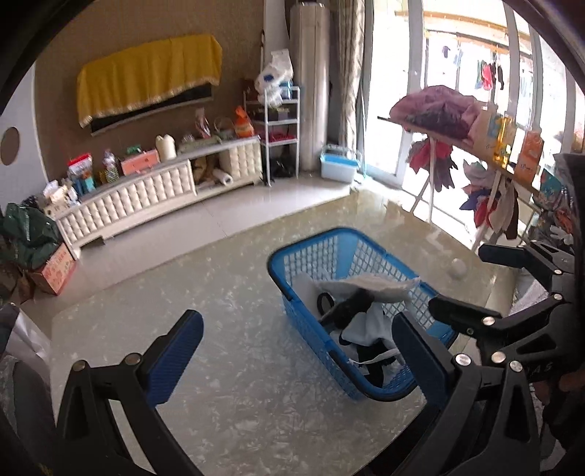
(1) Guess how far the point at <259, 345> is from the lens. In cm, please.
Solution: Seen from the camera, the point at <259, 345> lies at a depth of 34.8 cm.
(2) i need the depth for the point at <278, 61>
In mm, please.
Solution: Measured from the camera, the point at <278, 61> is 1280 mm away.
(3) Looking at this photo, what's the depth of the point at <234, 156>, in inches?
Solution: The point at <234, 156> sits 62.1 in from the camera.
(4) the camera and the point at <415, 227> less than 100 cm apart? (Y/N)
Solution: Y
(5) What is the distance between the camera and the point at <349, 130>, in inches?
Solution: The point at <349, 130> appears at a camera distance of 72.5 in.
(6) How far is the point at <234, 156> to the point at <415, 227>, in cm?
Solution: Going straight from the point at <234, 156> to the point at <415, 227> covers 139.9 cm.
